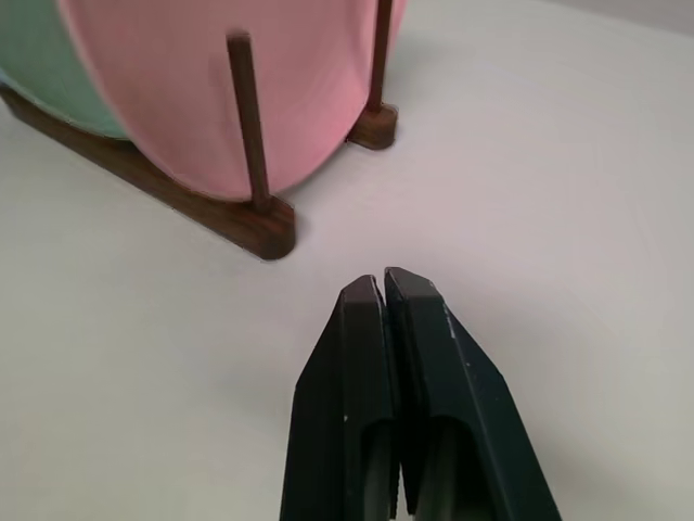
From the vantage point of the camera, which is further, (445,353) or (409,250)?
(409,250)

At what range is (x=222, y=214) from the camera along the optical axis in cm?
20.5

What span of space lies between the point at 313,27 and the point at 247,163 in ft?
0.29

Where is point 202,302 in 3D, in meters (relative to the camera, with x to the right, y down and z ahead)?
(-0.063, 0.019, 0.194)

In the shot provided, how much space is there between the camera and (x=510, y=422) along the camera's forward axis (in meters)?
0.06

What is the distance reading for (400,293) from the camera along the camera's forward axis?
78 millimetres

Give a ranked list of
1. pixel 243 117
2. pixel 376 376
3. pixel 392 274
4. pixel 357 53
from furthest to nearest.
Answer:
pixel 357 53 > pixel 243 117 > pixel 392 274 > pixel 376 376

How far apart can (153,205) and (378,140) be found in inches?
5.30

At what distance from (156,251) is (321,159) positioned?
99 millimetres

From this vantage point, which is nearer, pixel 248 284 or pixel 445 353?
pixel 445 353

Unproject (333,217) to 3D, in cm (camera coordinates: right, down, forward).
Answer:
(-0.4, -2.2, 22.8)

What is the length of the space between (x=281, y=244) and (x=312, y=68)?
0.10 meters

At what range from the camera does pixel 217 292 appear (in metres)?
0.20

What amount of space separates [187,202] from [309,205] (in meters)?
0.06

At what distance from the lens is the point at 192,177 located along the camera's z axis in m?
0.17

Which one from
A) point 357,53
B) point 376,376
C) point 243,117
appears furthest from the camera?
point 357,53

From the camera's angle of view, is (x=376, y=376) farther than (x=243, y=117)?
No

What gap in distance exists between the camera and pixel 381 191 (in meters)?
0.24

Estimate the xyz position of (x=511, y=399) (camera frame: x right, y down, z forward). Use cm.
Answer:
(2.6, 2.1, 6.4)

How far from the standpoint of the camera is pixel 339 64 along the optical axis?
0.789 ft

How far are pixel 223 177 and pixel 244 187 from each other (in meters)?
0.01

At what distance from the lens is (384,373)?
0.206 feet

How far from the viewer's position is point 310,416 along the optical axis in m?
0.06
